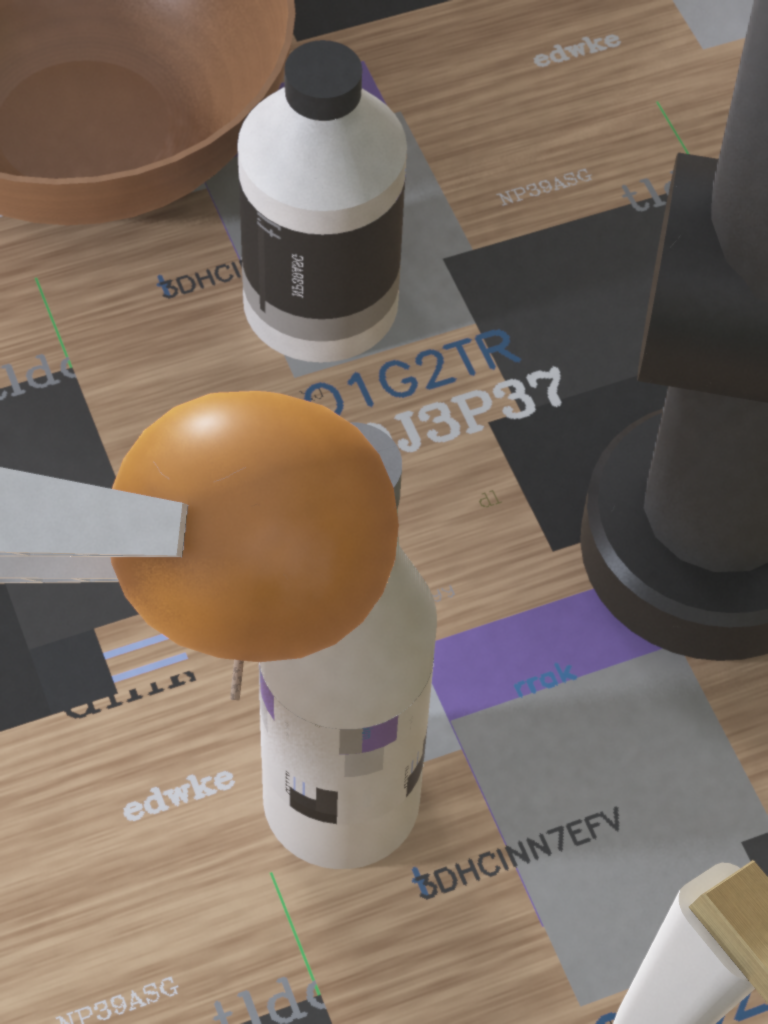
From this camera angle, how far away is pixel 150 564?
0.577 meters

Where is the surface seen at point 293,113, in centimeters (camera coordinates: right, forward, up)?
(-3.5, 91.9, 15.5)

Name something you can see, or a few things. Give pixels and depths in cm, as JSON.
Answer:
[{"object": "bottle", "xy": [321, 209], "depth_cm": 92.8}]

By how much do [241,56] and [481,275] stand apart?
15.1 cm

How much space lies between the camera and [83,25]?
110.2cm

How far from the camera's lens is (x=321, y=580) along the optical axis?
1.885 ft

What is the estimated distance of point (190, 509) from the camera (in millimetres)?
570

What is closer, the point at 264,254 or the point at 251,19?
the point at 264,254

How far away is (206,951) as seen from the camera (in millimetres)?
869

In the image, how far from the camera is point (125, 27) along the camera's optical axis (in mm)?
1101

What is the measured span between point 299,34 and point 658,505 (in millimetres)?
333

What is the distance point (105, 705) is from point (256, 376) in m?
0.168

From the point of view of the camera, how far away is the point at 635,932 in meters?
0.878

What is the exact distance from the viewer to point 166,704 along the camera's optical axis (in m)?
0.923

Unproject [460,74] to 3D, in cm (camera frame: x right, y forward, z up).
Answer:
(3.6, 110.5, 20.5)

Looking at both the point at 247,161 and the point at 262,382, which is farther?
the point at 262,382

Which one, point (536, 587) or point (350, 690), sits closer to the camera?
point (350, 690)

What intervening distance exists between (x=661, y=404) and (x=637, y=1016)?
520 mm
